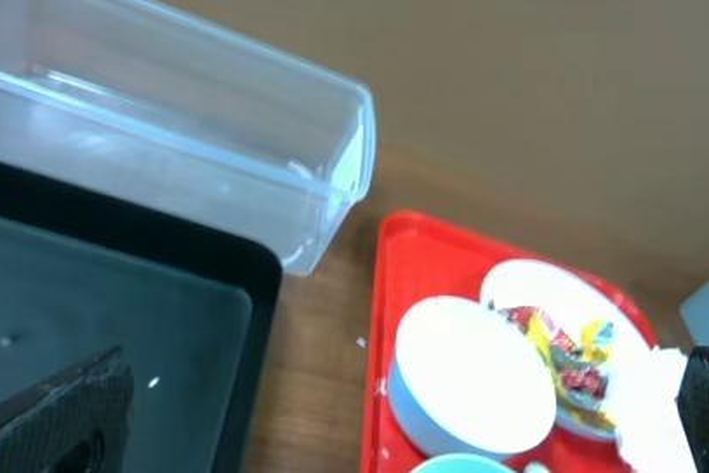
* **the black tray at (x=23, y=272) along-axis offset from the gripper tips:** 8 inches.
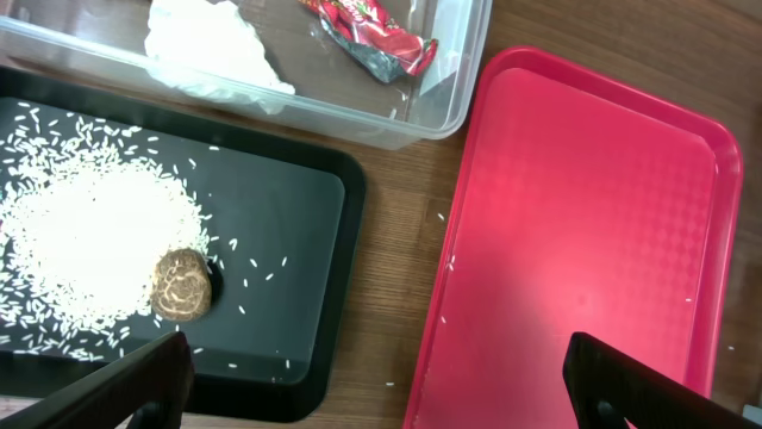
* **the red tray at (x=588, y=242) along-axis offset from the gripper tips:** 9 inches.
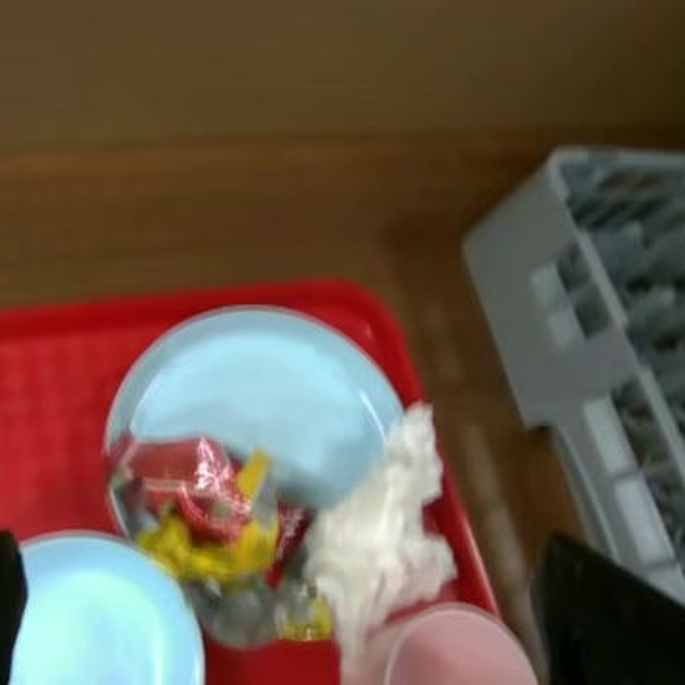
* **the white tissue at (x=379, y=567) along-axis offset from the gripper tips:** 7 inches.
